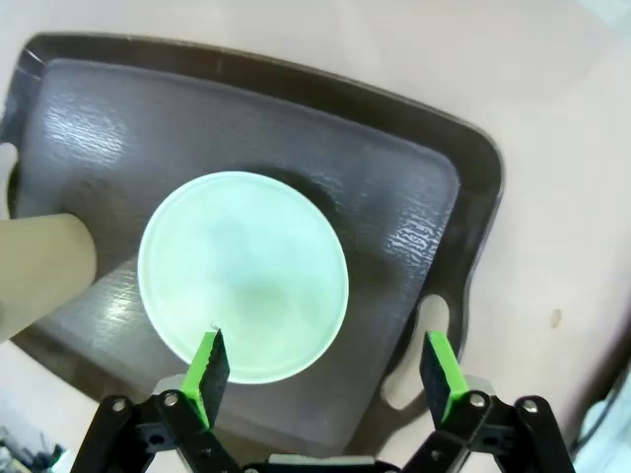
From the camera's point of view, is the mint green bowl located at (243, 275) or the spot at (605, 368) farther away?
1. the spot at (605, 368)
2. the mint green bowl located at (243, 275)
1.
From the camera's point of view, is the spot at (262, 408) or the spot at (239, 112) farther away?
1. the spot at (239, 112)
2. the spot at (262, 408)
2.
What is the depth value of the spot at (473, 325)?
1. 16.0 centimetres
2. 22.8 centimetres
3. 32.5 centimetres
2.
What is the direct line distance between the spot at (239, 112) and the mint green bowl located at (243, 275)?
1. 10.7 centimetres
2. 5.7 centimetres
1.
